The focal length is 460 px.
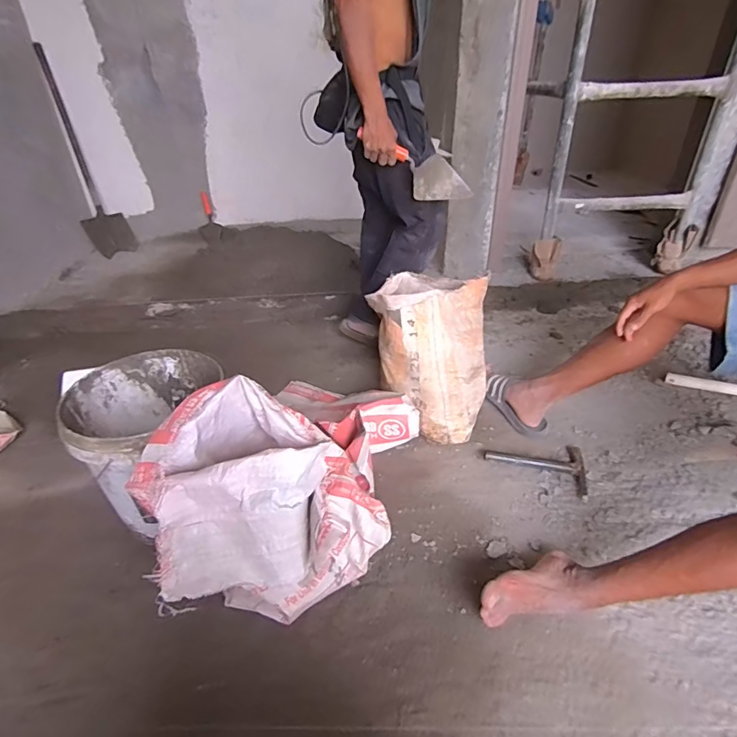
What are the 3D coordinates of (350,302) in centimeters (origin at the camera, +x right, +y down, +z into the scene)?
(-7.1, -25.9, 180.6)

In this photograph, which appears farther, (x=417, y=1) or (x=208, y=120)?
(x=208, y=120)

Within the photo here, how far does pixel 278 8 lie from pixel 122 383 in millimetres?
2033

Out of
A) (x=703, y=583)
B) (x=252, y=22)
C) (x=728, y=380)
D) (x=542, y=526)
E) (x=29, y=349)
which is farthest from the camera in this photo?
(x=252, y=22)

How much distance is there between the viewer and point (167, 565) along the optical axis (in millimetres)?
732

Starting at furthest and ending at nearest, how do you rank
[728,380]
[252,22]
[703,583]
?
[252,22]
[728,380]
[703,583]

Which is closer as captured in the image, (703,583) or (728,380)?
(703,583)

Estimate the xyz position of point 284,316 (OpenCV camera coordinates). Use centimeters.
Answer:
(-33.5, -20.5, 180.9)

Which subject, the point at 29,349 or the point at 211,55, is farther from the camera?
the point at 211,55

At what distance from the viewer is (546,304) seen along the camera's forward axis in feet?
6.013

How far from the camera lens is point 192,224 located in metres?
2.548

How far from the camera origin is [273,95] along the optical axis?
2.350 metres

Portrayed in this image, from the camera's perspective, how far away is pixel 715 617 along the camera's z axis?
2.676 feet

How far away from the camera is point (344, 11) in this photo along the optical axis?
988mm

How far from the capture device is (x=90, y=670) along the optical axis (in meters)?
0.773

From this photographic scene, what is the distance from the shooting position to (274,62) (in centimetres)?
225.9

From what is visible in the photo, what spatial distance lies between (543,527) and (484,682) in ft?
1.144

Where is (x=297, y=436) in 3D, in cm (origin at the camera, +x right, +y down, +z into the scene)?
(-13.5, 12.9, 86.3)

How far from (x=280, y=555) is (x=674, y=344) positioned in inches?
58.22

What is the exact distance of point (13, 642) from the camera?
811mm

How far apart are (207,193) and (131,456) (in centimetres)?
206.9

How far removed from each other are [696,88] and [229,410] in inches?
79.85

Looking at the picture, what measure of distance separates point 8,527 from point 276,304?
3.562 feet
